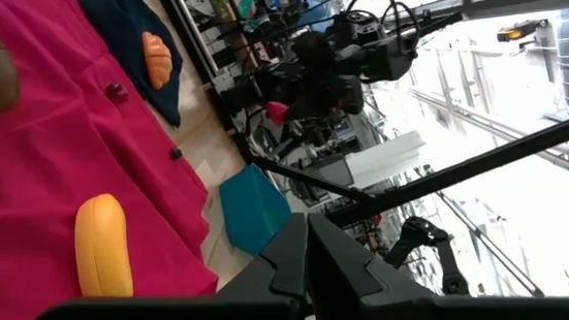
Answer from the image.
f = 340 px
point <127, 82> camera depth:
16.1 in
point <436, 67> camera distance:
167.8 in
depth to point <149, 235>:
12.6 in
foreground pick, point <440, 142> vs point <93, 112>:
point <93, 112>
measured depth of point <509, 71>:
133.3 in
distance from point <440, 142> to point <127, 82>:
174.9 in
